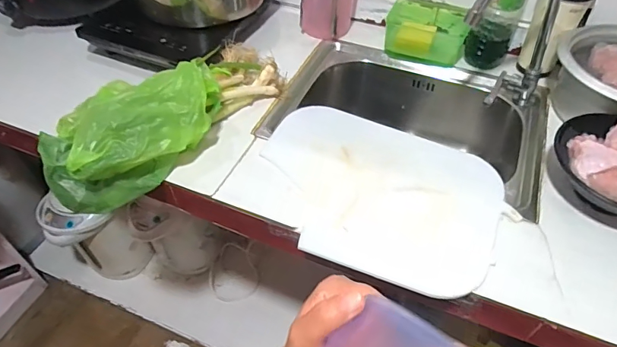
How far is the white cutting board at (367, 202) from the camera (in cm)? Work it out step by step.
Endpoints: (260, 155), (496, 234)
Real span ~ 38.3 cm
Span in the image = sqrt((496 - 260)**2 + (234 - 155)**2) = 249 px
Focal length ~ 430 px
Depth = focal length * real span / span in the image = 430 * 38.3 / 249 = 66.1 cm
